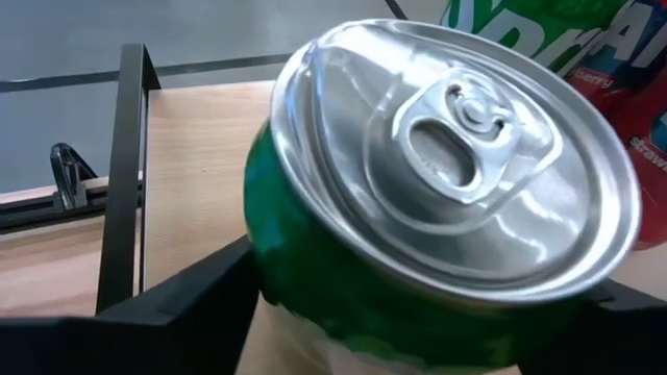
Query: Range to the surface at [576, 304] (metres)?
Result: 0.065
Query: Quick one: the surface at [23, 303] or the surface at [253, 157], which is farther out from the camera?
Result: surface at [23, 303]
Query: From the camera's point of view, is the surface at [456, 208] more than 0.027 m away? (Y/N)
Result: Y
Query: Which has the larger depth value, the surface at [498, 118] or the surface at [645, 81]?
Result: surface at [645, 81]
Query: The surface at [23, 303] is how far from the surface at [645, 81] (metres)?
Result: 0.434
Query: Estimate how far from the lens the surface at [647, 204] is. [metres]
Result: 0.157
